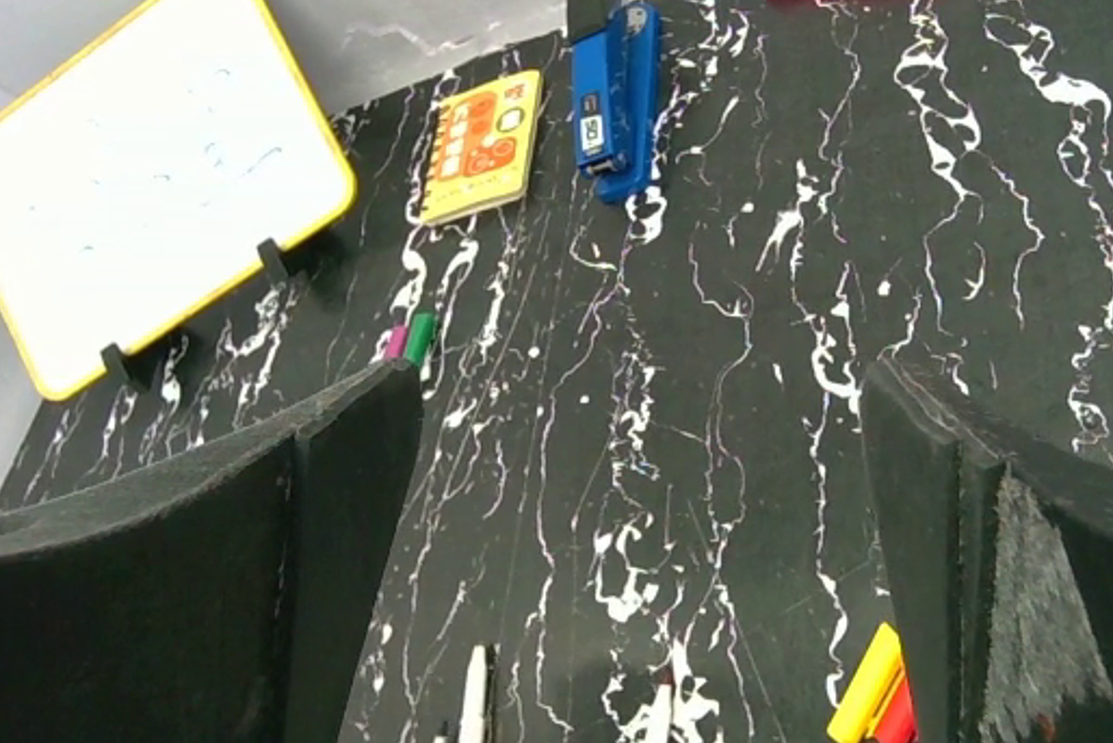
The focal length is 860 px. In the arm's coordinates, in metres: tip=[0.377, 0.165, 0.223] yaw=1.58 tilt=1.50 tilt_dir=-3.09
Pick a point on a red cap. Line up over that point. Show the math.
Red cap: pixel (897, 731)
Spot straight below the gripper: (940, 618)
Error right in the picture ~ -0.018 m
Error up in the picture ~ -0.035 m
Picture right, in the arm's axes = (cos(yaw), sin(yaw)) = (cos(1.58), sin(1.58)) = (-0.009, 1.000)
Picture up, in the arm's axes = (-sin(yaw), cos(yaw)) = (-1.000, -0.009)
Move = error right * picture right + error up * picture up = -0.018 * (-0.009, 1.000) + (-0.035) * (-1.000, -0.009) = (0.035, -0.018) m
Target = tip + move = (0.377, 0.165) + (0.035, -0.018) = (0.412, 0.147) m
Length of the move = sqrt(0.035**2 + (-0.018)**2) = 0.039 m
Lined up to begin with (within 0.02 m)? 0.039 >= 0.02, so no
